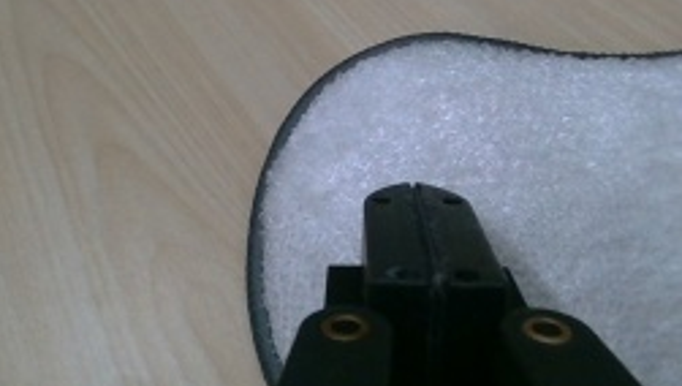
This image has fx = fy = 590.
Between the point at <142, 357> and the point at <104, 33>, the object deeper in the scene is the point at <104, 33>.
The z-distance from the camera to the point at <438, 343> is 7.6 cm.
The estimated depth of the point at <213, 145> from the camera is 15.7 cm.
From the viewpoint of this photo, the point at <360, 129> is 15.2 cm away.
